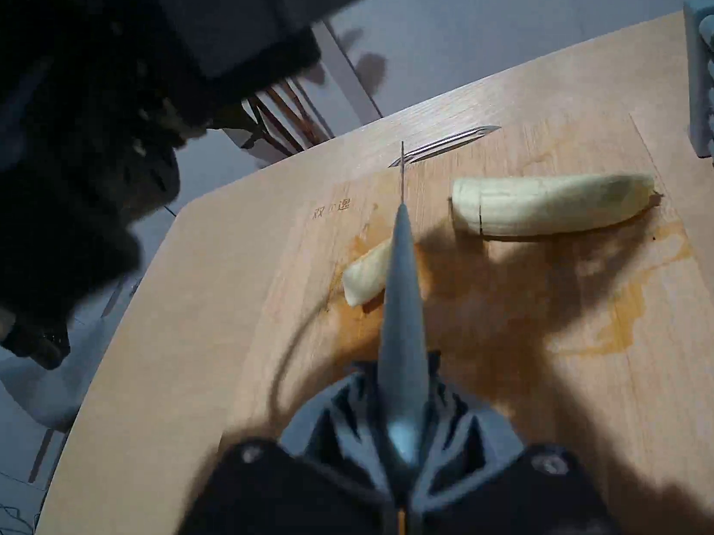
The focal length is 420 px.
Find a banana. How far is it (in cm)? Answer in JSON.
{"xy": [546, 204], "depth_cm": 20.3}
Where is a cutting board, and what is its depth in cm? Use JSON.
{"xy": [589, 334], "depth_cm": 17.6}
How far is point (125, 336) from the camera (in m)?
0.40
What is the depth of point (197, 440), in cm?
26.7
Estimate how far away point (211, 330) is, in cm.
33.6
